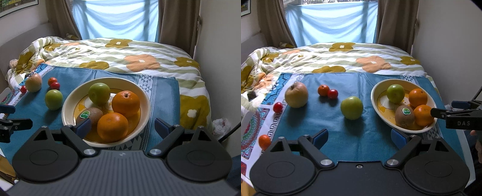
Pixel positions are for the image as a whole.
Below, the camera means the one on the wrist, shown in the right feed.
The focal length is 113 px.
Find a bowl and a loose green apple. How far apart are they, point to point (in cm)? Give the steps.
Bowl: pixel (375, 98), depth ~ 30.3 cm
Loose green apple: pixel (351, 108), depth ~ 25.0 cm
Difference in the image plane ~ 6.4 cm
Depth difference = 30.3 - 25.0 = 5.3 cm
Straight-line distance = sqrt(difference in the image plane**2 + depth difference**2) = sqrt(6.4**2 + 5.3**2) = 8.3 cm
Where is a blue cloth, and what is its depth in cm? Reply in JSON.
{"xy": [334, 121], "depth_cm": 27.1}
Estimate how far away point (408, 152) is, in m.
0.07
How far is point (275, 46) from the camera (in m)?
1.19
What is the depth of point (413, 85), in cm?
34.2
